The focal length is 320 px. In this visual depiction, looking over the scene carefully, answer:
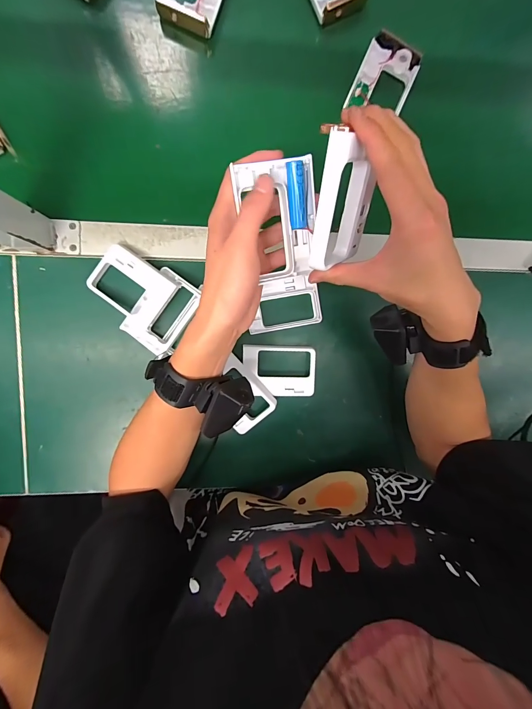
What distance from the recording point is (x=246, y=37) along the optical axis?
1.278 ft

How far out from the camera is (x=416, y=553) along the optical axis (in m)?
0.24

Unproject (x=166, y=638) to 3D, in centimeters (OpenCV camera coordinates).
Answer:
(-6.8, 19.4, 21.6)

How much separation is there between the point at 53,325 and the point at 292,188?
13.18 inches

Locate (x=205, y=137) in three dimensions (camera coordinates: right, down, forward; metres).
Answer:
(-0.078, -0.277, 0.404)

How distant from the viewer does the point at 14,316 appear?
1.263ft

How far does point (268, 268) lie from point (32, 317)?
305 mm

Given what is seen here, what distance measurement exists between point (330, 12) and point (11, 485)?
70.6cm

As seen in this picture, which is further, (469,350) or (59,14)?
(59,14)

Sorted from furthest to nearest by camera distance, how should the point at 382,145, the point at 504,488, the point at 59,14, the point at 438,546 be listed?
1. the point at 59,14
2. the point at 504,488
3. the point at 438,546
4. the point at 382,145

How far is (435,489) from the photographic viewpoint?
0.994 feet

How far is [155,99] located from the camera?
1.247 feet

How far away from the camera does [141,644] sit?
0.705ft

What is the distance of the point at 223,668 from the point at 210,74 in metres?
0.58

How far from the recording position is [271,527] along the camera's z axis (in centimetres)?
27.8

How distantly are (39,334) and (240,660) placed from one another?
395mm

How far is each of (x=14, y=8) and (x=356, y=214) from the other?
1.565ft

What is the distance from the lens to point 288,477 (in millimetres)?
428

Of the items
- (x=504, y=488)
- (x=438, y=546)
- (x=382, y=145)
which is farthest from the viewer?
(x=504, y=488)

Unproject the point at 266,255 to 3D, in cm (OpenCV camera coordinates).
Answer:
(0.1, -9.3, 29.6)

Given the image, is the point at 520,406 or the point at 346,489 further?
the point at 520,406

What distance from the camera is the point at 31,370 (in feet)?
1.29

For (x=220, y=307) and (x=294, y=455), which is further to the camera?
(x=294, y=455)
